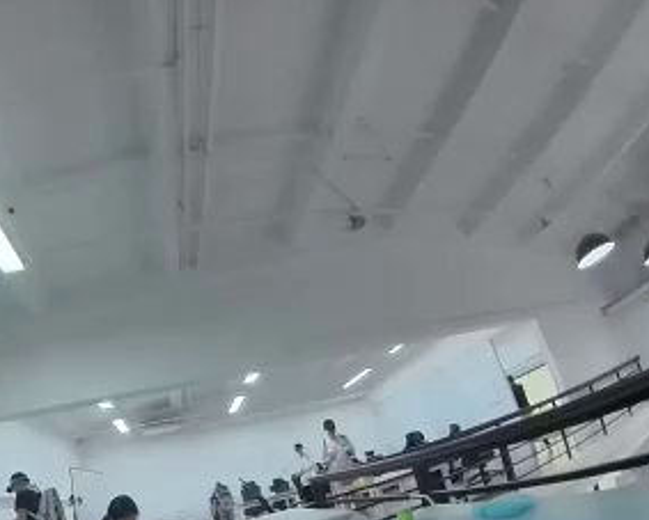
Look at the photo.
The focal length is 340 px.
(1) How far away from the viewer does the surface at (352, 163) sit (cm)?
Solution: 413.2 cm or so.
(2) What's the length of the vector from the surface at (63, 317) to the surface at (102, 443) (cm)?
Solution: Somewhere around 277.3 cm.
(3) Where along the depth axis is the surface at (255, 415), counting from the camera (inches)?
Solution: Close to 212.9 in.
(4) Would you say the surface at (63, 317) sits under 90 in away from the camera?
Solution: nope
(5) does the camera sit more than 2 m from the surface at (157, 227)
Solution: yep
